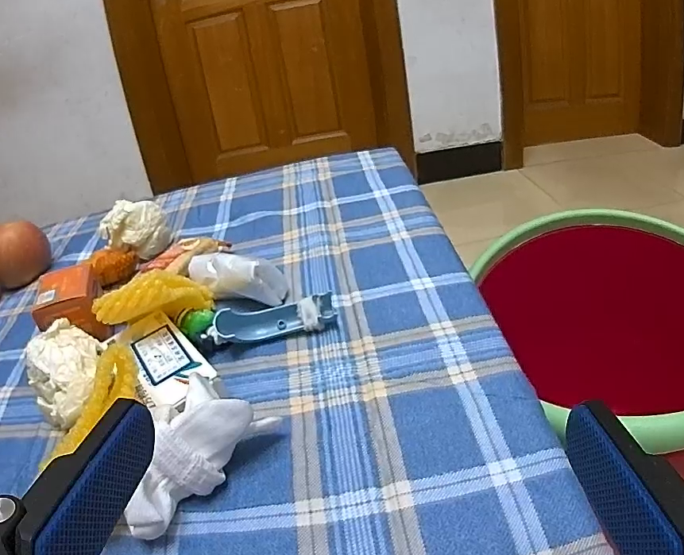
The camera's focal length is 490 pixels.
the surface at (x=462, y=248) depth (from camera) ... 1.411 m
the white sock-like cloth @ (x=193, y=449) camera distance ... 0.198 m
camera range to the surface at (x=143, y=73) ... 1.548 m
